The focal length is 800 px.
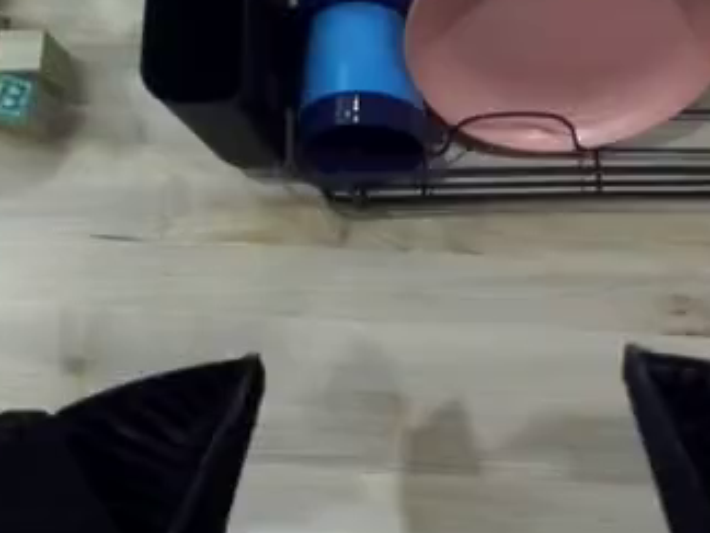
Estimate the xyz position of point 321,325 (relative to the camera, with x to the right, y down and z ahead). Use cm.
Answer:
(-2.1, 3.7, 50.5)

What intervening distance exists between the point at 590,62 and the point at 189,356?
299 mm

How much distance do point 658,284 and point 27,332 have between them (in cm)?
39.8

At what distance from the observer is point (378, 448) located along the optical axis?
18.93 inches

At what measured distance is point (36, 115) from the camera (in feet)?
1.781

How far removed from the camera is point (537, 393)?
1.566 ft

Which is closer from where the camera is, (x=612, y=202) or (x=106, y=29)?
(x=612, y=202)

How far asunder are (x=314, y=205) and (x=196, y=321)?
0.105 meters

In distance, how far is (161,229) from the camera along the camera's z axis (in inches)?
21.08

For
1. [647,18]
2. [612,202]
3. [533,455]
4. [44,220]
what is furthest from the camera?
[44,220]

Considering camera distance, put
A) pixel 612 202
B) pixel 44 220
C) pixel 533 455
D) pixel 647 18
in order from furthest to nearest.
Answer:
pixel 44 220, pixel 612 202, pixel 533 455, pixel 647 18

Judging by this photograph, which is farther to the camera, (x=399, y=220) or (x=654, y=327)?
(x=399, y=220)

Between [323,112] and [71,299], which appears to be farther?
[71,299]

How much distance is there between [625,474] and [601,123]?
8.33 inches

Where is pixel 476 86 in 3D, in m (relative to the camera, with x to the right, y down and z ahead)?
(0.071, -0.105, 0.467)

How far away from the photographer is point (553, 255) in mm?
498

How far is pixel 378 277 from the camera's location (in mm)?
509

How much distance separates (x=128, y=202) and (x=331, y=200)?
13.4 centimetres

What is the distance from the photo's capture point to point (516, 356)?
0.485 meters

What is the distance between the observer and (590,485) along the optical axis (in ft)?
1.508

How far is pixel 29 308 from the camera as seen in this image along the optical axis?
53.2 cm

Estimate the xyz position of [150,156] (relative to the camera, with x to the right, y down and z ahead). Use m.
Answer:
(-0.134, -0.072, 0.550)

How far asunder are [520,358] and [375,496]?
0.396 feet
